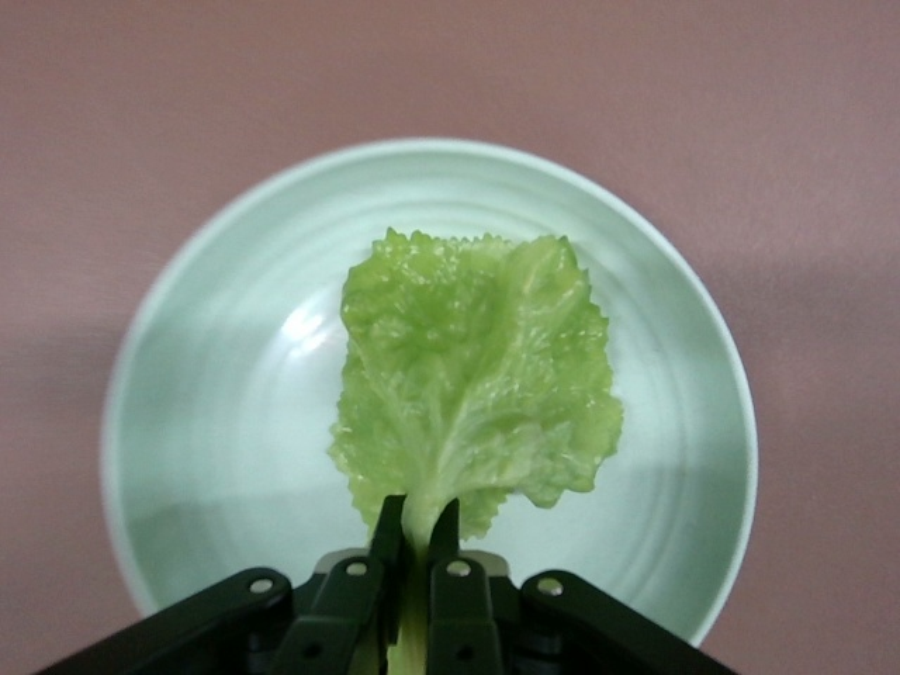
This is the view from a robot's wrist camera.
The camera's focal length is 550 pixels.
Would shoving the plate seen at (222, 484) rightward bring it closer to the middle of the picture? yes
If a pan meant to centre the plate seen at (222, 484) went the wrong way, which edge of the view would the plate seen at (222, 484) drift toward, right or left? left
